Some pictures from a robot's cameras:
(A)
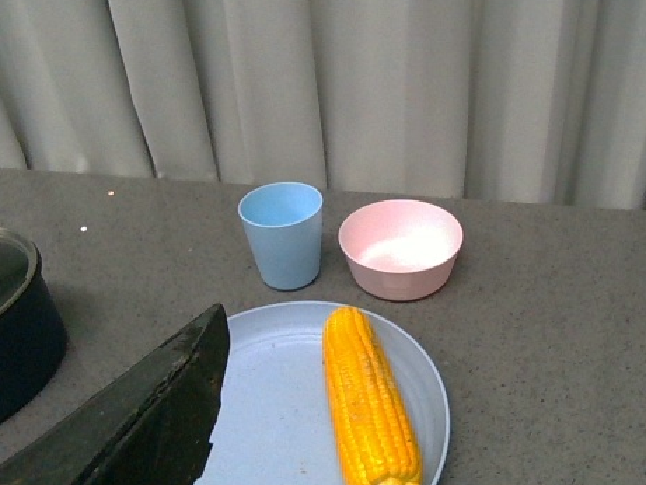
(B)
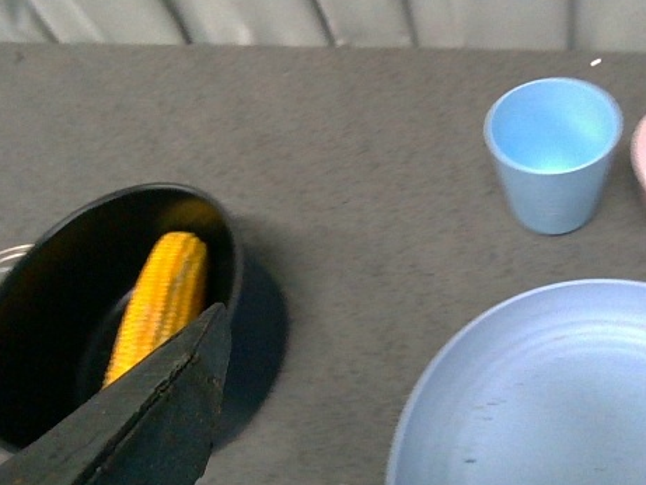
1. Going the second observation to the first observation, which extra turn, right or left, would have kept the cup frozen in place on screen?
left
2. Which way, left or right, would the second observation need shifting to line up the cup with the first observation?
left
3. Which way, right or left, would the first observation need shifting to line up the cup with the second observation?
right
